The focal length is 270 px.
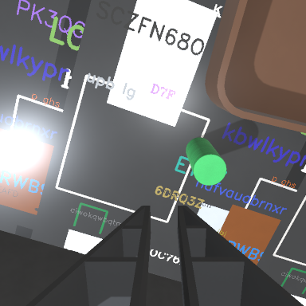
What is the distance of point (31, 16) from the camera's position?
0.316 meters

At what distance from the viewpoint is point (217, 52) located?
0.290 metres

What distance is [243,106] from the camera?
0.339 metres

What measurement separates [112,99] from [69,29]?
0.307 feet

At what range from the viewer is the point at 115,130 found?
1.160 ft

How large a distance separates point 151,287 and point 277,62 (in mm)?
719

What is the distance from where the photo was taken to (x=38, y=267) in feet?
2.407

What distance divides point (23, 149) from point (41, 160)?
0.027m

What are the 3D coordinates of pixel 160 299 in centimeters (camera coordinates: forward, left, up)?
(76.7, -2.2, -42.2)

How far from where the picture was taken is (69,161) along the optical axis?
36.6 cm

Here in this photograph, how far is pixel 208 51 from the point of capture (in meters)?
0.324

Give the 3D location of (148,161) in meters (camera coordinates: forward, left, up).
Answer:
(0.365, 0.006, -0.011)

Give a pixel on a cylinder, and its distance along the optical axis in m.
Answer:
(205, 162), 0.280 m

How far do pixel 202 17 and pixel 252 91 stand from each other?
0.355 ft

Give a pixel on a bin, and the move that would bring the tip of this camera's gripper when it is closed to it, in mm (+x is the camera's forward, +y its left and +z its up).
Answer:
(292, 65), offset (208, -167, 136)

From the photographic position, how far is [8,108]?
1.139ft
